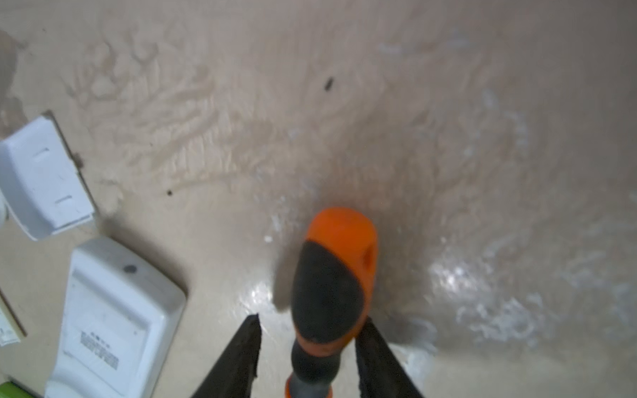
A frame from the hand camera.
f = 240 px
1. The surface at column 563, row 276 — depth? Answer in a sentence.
I'd estimate 3.1 inches.
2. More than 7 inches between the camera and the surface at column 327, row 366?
No.
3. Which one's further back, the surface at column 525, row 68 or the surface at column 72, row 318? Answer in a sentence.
The surface at column 72, row 318 sits farther back.
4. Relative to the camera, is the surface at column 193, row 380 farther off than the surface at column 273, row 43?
Yes.
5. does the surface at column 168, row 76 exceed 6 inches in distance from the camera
No.
